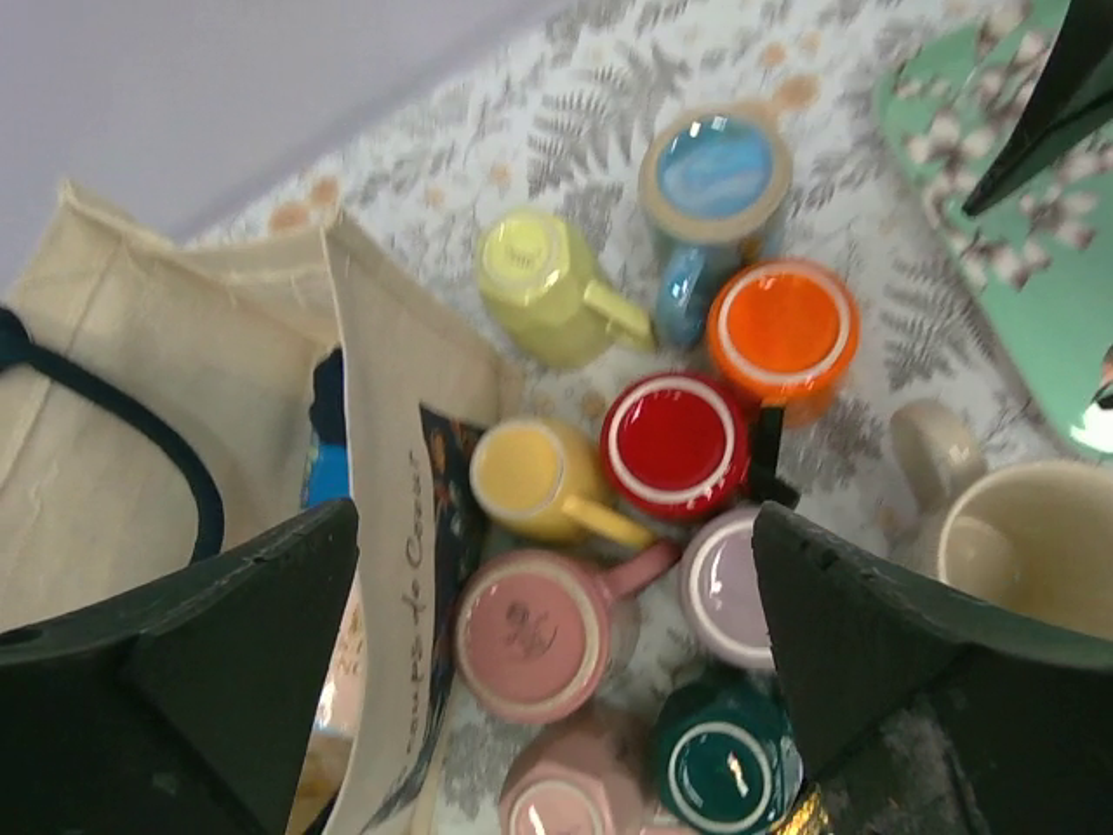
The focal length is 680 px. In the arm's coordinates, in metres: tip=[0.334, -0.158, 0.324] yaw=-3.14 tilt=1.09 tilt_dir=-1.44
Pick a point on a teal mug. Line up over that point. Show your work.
Teal mug: at (727, 766)
Spot straight below the gripper: (660, 548)
Error right in the picture: about 0.034 m
Error up in the picture: about -0.101 m
Picture right, in the arm's axes = (cos(yaw), sin(yaw)) = (cos(-3.14), sin(-3.14)) = (-1.000, -0.002)
Picture up, in the arm's axes = (-sin(yaw), cos(yaw)) = (0.002, -1.000)
Move = error right * picture right + error up * picture up = 0.034 * (-1.000, -0.002) + (-0.101) * (0.002, -1.000) = (-0.034, 0.101) m
Goal = tip + move = (0.334, -0.158) + (-0.034, 0.101) = (0.300, -0.057) m
Distance to move = sqrt((-0.034)^2 + 0.101^2) = 0.107 m
Already lined up (within 0.02 m)? 0.107 >= 0.02, so no
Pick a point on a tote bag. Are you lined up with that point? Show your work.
Tote bag: at (157, 418)
Spot straight below the gripper: (660, 548)
Error right in the picture: about -0.241 m
Error up in the picture: about 0.059 m
Picture right, in the arm's axes = (cos(yaw), sin(yaw)) = (cos(-3.14), sin(-3.14)) = (-1.000, -0.002)
Picture up, in the arm's axes = (-sin(yaw), cos(yaw)) = (0.002, -1.000)
Move = error right * picture right + error up * picture up = -0.241 * (-1.000, -0.002) + 0.059 * (0.002, -1.000) = (0.241, -0.059) m
Goal = tip + move = (0.334, -0.158) + (0.241, -0.059) = (0.575, -0.217) m
Distance to move = sqrt(0.241^2 + (-0.059)^2) = 0.248 m
Lined up (within 0.02 m)? 0.248 >= 0.02, so no
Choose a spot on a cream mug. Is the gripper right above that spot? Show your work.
Cream mug: at (1026, 540)
Spot straight below the gripper: (660, 548)
Error right in the picture: about 0.200 m
Error up in the picture: about 0.006 m
Picture right, in the arm's axes = (cos(yaw), sin(yaw)) = (cos(-3.14), sin(-3.14)) = (-1.000, -0.002)
Picture up, in the arm's axes = (-sin(yaw), cos(yaw)) = (0.002, -1.000)
Move = error right * picture right + error up * picture up = 0.200 * (-1.000, -0.002) + 0.006 * (0.002, -1.000) = (-0.200, -0.006) m
Goal = tip + move = (0.334, -0.158) + (-0.200, -0.006) = (0.134, -0.164) m
Distance to move = sqrt((-0.200)^2 + (-0.006)^2) = 0.200 m
Lined up (within 0.02 m)? 0.200 >= 0.02, so no
